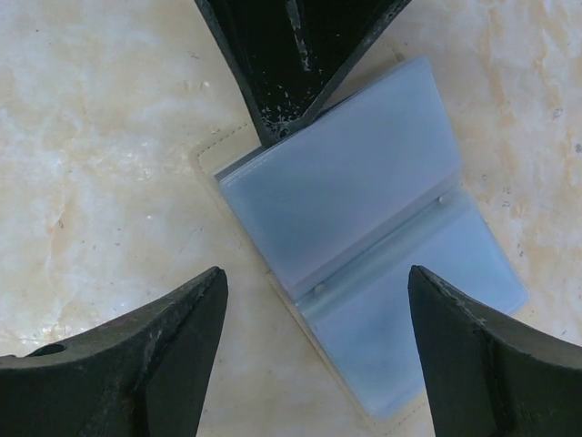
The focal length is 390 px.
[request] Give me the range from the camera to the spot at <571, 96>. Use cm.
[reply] 19.6 centimetres
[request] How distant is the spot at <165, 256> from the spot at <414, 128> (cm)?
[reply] 11.5 centimetres
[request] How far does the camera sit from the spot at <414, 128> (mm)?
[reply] 161 millimetres
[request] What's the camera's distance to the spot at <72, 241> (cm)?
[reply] 15.6 centimetres
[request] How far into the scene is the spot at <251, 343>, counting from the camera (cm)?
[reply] 17.1 centimetres
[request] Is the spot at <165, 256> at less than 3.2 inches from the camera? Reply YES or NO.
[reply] NO
